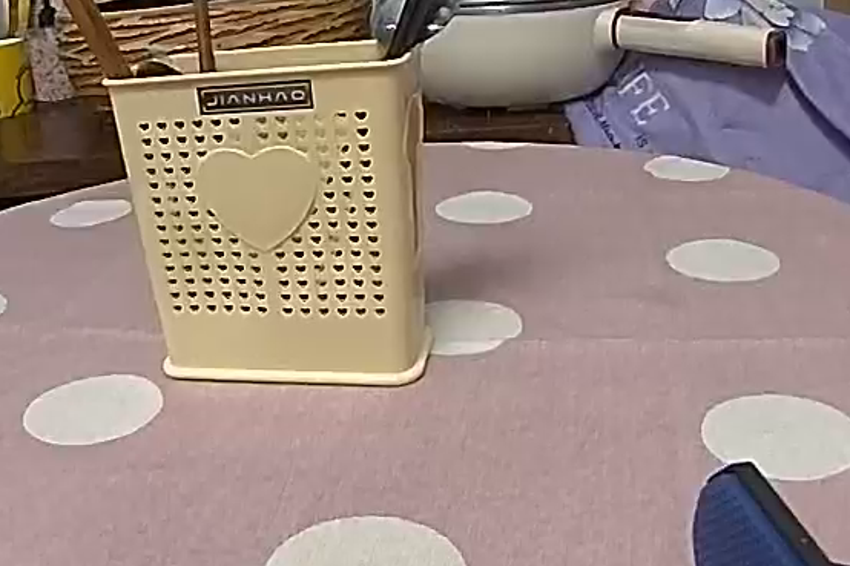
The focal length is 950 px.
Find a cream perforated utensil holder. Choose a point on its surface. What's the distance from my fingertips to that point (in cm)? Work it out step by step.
Where the fingertips would meet: at (319, 457), depth ~ 12.9 cm
Cream perforated utensil holder: at (275, 167), depth ~ 42.2 cm
Ahead = object depth - fingertip depth = 42.2 - 12.9 = 29.3 cm
Right of the fingertips ~ -1.7 cm
Down from the fingertips ~ -5.0 cm
Distance = sqrt(ahead**2 + right**2 + down**2) = sqrt(29.3**2 + (-1.7)**2 + (-5.0)**2) = 29.8 cm
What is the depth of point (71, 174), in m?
0.988
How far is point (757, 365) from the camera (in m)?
0.412
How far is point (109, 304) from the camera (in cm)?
57.5
